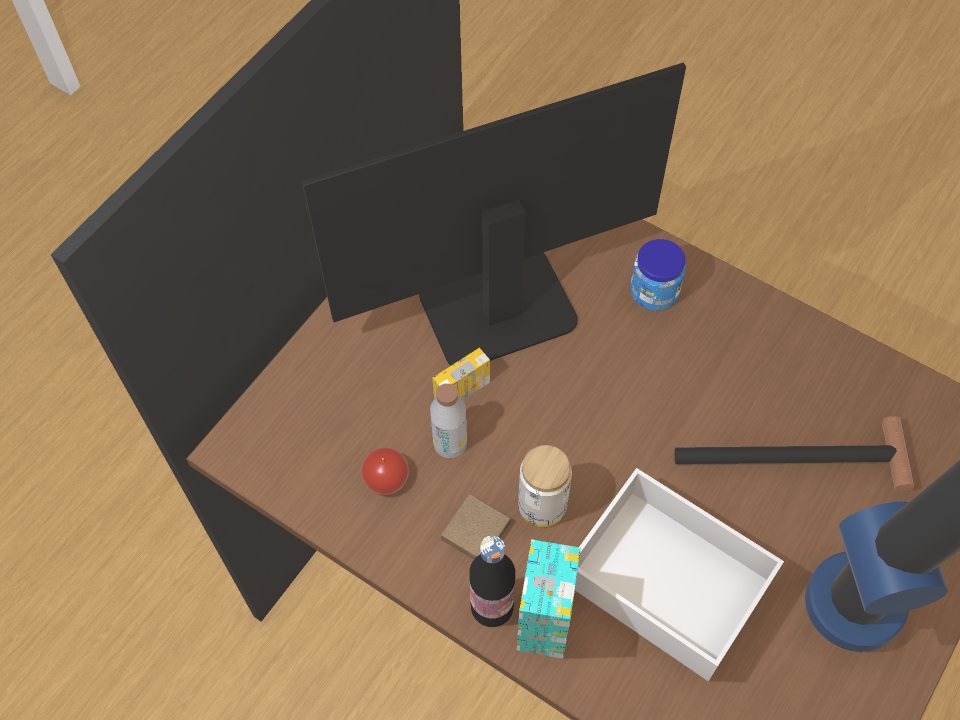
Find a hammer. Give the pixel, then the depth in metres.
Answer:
(814,454), 1.750 metres

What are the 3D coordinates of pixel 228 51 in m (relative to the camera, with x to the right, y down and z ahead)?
(-0.695, -0.853, 3.299)

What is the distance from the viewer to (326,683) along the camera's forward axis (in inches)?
95.90

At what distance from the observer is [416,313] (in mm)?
1904

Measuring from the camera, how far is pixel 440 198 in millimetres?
1598

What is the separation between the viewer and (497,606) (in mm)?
1573

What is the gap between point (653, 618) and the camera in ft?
5.179

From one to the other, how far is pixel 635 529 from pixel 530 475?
0.207 meters

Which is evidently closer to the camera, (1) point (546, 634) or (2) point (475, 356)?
(1) point (546, 634)

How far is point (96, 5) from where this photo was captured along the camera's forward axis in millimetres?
3389

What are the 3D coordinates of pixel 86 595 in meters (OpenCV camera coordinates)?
(-0.835, 0.500, 2.532)

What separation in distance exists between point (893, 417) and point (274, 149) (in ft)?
3.217

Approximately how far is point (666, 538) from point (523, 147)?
59.2 cm

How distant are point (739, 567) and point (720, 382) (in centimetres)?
29.9

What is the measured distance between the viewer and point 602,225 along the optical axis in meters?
1.810

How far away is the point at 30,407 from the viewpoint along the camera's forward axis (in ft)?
9.038

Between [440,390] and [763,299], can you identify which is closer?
[440,390]

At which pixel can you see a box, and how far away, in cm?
(547, 598), 148.7 cm

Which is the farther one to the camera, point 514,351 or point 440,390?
point 514,351
